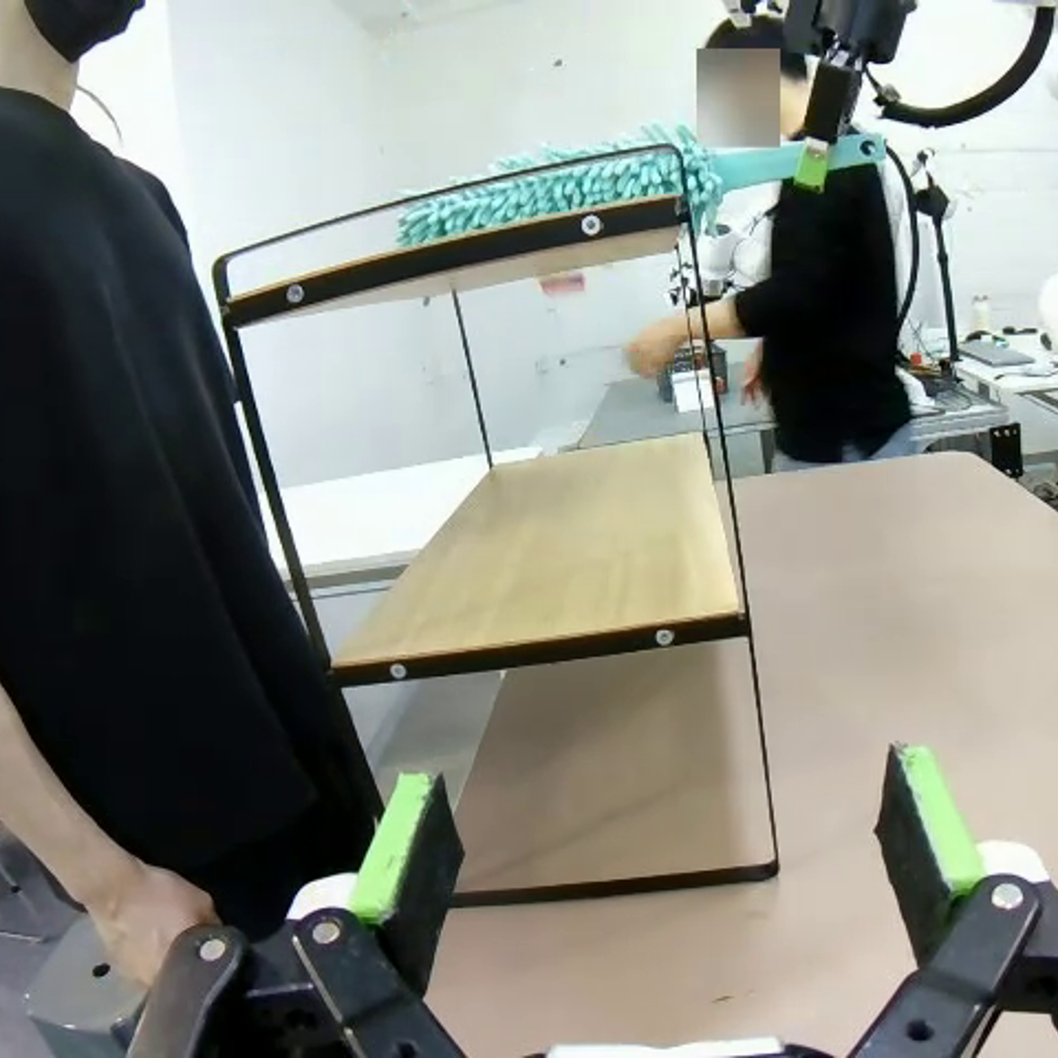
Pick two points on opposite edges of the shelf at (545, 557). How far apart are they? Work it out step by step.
True size ≈ 19.6 cm
Opposite edges: (395, 579), (726, 531)
Apparent size = √((726 − 395)² + (579 − 531)²) = 334 px
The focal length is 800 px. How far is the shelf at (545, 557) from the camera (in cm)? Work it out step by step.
Distance = focal length × true size ÷ apparent size = 800 × 19.6 ÷ 334 = 46.9 cm
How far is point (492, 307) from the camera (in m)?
3.361
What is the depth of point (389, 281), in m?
0.308
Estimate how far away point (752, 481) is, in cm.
109.5
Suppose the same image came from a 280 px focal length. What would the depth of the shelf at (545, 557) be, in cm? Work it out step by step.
Distance = focal length × true size ÷ apparent size = 280 × 19.6 ÷ 334 = 16.4 cm
